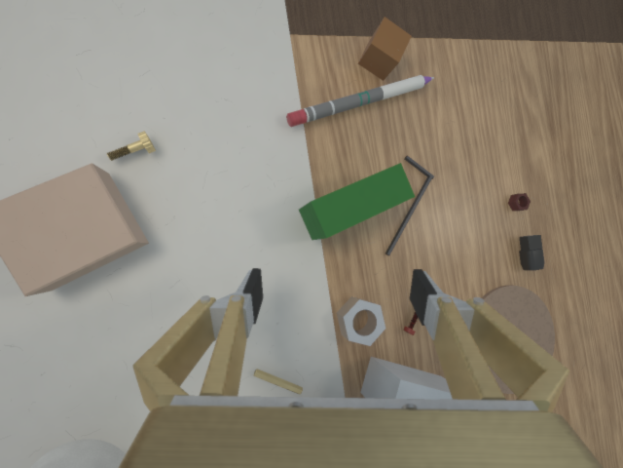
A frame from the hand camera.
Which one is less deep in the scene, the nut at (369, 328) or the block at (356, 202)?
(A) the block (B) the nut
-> (A) the block
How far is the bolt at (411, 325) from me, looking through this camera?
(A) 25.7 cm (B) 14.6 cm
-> (A) 25.7 cm
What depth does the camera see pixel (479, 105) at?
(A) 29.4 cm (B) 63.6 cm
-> (A) 29.4 cm
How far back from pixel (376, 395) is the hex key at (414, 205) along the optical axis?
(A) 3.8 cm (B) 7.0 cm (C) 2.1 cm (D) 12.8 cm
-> (A) 3.8 cm
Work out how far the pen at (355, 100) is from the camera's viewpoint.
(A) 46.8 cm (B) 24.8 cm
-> (B) 24.8 cm
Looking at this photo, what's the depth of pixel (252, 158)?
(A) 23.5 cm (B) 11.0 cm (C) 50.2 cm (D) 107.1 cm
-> (A) 23.5 cm
